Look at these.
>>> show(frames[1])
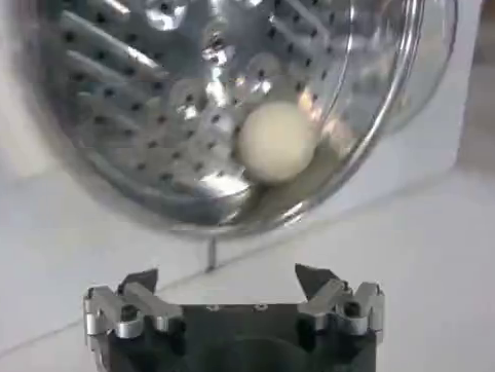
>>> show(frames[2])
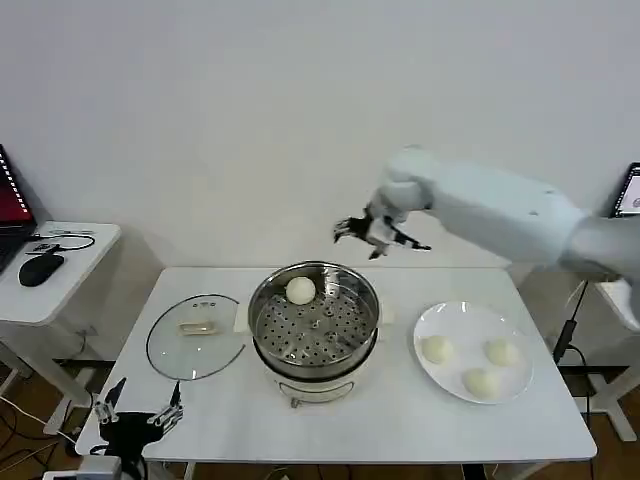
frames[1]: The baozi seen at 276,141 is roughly 7.0 cm across.
